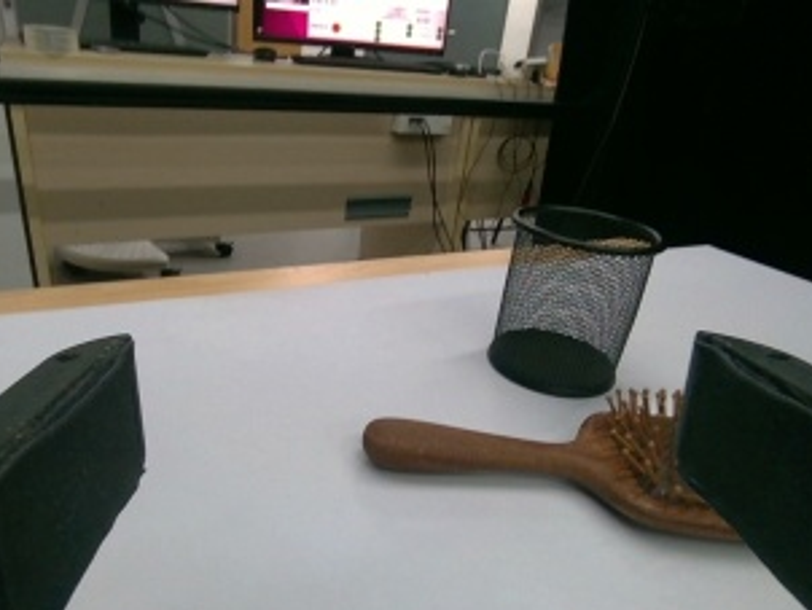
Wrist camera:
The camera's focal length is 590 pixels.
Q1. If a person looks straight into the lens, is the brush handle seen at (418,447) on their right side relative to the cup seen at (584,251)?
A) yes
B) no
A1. A

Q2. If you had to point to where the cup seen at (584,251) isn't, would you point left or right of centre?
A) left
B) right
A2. A

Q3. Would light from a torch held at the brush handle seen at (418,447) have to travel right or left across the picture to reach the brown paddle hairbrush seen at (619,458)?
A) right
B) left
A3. A

